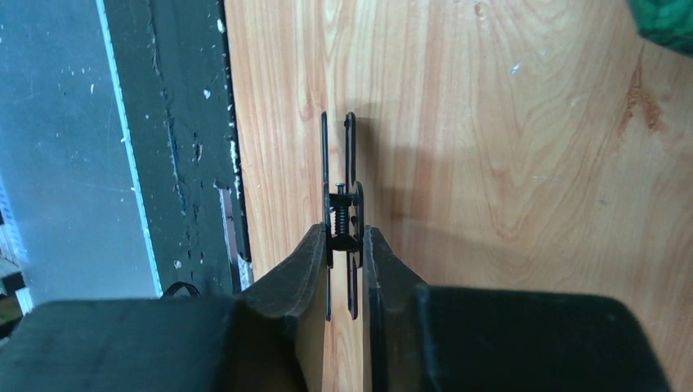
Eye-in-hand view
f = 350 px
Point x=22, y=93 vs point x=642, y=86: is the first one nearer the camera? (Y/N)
N
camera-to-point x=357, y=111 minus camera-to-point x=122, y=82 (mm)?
-90
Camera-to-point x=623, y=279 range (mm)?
139
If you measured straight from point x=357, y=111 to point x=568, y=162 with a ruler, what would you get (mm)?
97
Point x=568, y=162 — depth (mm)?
139
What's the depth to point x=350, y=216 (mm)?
159
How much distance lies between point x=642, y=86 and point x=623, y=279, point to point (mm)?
74
